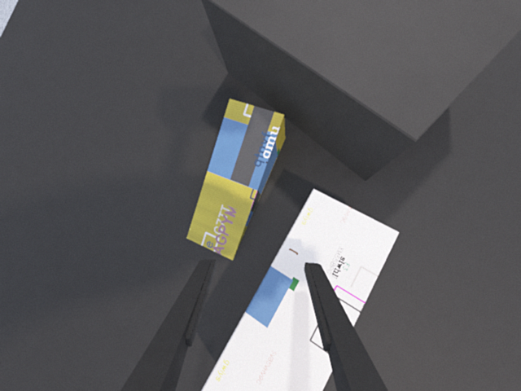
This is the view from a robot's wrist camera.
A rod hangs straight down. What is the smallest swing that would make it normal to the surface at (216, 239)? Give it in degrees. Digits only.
17

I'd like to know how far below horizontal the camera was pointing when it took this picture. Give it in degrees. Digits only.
75

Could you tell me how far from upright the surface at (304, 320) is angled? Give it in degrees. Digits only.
90

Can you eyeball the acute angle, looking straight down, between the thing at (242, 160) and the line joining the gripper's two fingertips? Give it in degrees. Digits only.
68

